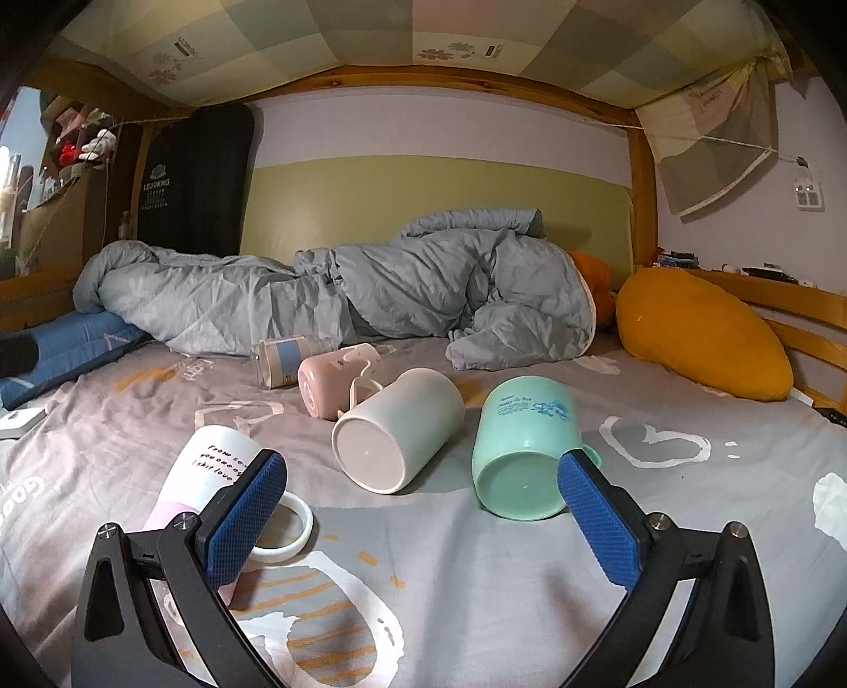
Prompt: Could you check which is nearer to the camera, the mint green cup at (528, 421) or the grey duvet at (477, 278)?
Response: The mint green cup

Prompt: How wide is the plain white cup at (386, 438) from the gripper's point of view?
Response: 7.2 cm

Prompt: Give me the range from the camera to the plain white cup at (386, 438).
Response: 23.4 cm

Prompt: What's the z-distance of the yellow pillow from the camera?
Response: 52.0 cm

